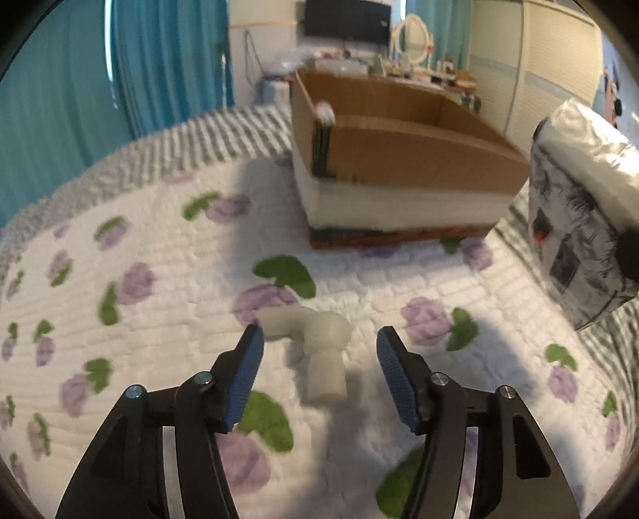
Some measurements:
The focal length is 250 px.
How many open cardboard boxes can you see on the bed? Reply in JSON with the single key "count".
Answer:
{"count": 1}
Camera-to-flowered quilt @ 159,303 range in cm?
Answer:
15.6 cm
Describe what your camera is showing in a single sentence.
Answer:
A two-fingered gripper is held over a white pipe elbow on a bed with a floral quilt, with an open cardboard box and a silvery patterned bag behind it in a bedroom.
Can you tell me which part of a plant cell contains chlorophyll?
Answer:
The chloroplasts
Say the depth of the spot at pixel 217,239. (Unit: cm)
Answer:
19.5 cm
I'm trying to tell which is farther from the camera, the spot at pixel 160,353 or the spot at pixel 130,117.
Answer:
the spot at pixel 130,117
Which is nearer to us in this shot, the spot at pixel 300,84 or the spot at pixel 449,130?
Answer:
the spot at pixel 300,84
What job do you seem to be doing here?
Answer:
I seem to be reaching for the white pipe fitting on the bed, perhaps to put it in the box.
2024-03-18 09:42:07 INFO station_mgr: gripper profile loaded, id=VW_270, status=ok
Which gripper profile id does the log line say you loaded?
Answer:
The loaded gripper profile id is VW_270.
